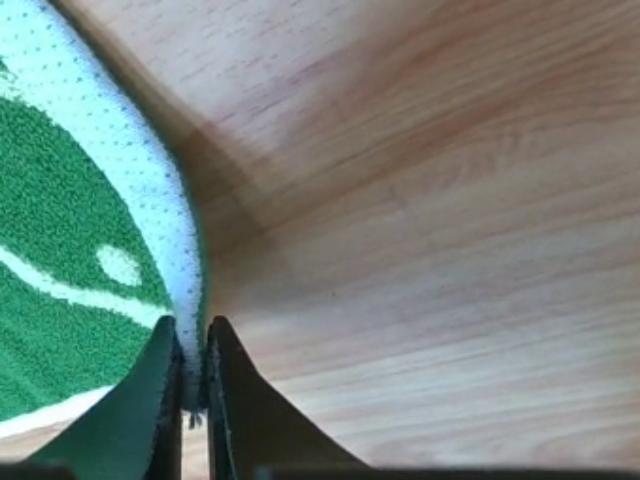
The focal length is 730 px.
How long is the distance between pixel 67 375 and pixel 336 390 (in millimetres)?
78

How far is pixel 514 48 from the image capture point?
100 millimetres

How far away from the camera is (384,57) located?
106 millimetres

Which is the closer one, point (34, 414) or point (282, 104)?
point (282, 104)

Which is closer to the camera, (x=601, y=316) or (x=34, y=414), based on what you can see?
(x=601, y=316)

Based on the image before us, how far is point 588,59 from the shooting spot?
9.9 centimetres

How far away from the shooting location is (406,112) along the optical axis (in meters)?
0.111

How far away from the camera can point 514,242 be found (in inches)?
4.75

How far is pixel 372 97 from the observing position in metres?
0.111

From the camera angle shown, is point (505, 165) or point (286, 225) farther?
point (286, 225)

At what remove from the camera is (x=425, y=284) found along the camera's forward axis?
0.132 m

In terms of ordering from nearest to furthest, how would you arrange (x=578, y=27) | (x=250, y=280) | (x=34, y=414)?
(x=578, y=27) → (x=250, y=280) → (x=34, y=414)

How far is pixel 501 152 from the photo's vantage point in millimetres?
111

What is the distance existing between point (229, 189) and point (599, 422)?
7.9 centimetres

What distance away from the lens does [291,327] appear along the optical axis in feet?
0.498

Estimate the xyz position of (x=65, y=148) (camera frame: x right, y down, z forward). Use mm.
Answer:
(-48, -17, 133)

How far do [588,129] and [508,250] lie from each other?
0.025m

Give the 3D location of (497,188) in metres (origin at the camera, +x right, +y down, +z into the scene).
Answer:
(0.026, -0.008, 0.115)

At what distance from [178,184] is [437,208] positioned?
45mm

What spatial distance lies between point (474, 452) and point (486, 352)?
1.24 inches

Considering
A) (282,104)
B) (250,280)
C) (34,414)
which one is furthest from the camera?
(34,414)

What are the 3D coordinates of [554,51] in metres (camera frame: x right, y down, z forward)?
(0.030, -0.024, 0.099)

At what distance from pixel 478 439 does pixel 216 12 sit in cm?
10.1
